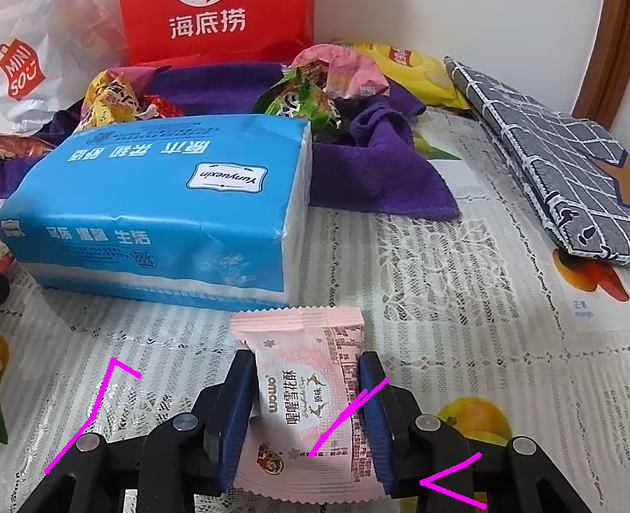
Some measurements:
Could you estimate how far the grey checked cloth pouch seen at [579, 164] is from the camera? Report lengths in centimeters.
26
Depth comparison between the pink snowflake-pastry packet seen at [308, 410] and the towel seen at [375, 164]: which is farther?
towel
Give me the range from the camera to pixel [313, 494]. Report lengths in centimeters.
9
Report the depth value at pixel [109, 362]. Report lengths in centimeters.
12
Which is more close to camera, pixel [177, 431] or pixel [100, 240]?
pixel [177, 431]
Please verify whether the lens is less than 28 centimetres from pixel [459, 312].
Yes.
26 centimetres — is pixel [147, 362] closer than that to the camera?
Yes.
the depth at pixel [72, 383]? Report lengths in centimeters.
11
